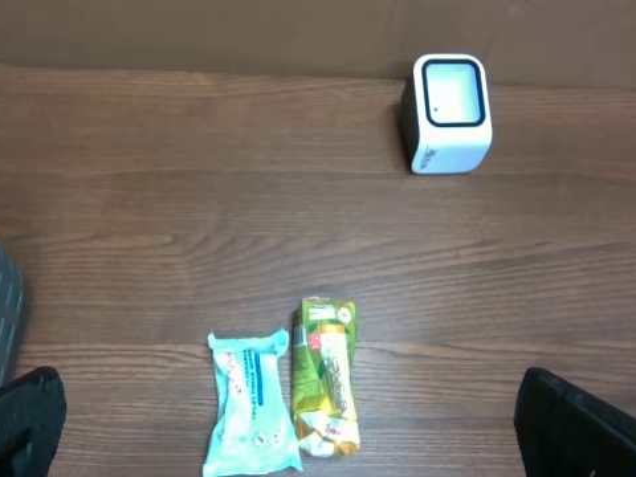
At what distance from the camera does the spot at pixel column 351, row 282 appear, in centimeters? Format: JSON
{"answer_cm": 47.1}

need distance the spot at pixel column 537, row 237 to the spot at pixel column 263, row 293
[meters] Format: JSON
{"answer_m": 0.332}

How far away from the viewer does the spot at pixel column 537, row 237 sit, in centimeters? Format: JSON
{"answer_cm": 53.0}

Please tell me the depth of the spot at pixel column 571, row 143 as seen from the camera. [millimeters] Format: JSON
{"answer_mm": 605}

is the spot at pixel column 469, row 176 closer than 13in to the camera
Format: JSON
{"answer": false}

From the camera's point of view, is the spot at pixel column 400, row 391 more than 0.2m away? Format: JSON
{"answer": true}

